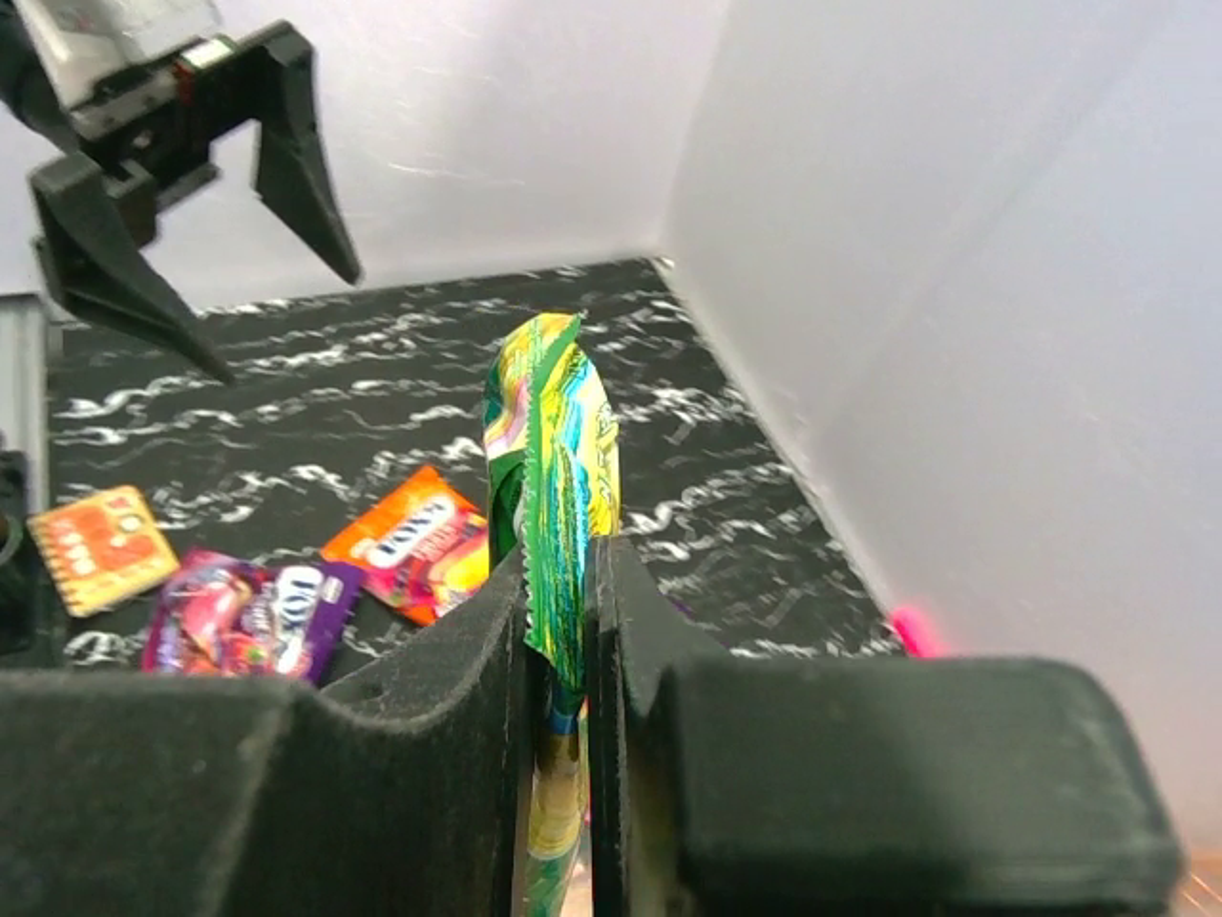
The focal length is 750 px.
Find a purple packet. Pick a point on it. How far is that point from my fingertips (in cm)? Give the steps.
Where the fingertips would meet: at (571, 550), depth ≈ 14.9 cm
Purple packet: at (231, 616), depth ≈ 58.9 cm
Ahead = object depth − fingertip depth = 58.9 − 14.9 = 44.0 cm
Right of the fingertips ≈ -29.2 cm
Down from the fingertips ≈ 10.2 cm
Straight-line distance = √(ahead² + right² + down²) = √(44.0² + (-29.2)² + 10.2²) = 53.8 cm
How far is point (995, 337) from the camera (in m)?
0.630
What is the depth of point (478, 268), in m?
0.956
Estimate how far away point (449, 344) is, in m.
0.864
